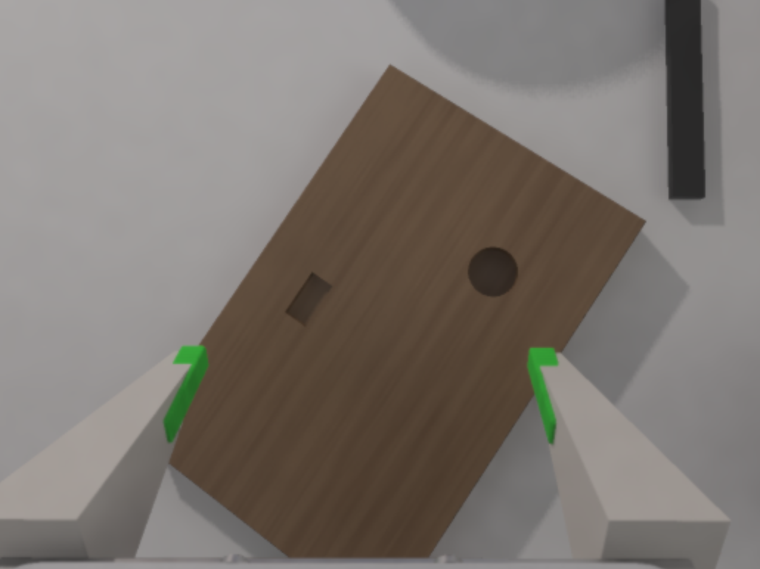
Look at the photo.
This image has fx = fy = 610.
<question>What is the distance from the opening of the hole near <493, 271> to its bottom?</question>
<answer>Approximately 0.010 metres.</answer>
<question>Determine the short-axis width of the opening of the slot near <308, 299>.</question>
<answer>Approximately 0.008 metres.</answer>
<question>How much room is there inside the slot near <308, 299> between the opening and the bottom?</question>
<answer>Approximately 0.004 metres.</answer>
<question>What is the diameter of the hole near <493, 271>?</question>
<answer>Approximately 0.015 metres.</answer>
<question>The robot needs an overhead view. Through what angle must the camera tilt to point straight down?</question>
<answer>Approximately 9°.</answer>
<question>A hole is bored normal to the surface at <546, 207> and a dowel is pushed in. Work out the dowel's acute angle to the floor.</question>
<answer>Approximately 90°.</answer>
